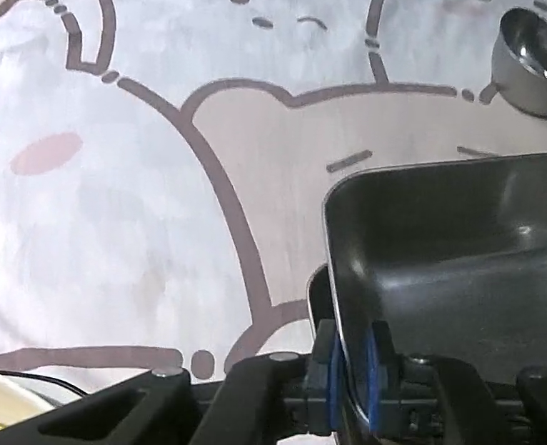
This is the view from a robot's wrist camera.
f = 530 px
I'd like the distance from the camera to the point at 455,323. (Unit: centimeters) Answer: roughly 19.0 centimeters
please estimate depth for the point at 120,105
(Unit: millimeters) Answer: roughly 352 millimeters
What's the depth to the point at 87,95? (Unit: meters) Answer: roughly 0.356 meters
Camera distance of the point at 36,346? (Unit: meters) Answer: roughly 0.246 meters
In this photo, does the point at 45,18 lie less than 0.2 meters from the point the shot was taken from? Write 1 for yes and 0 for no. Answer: 0
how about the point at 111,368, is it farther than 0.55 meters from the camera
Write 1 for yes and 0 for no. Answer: 0
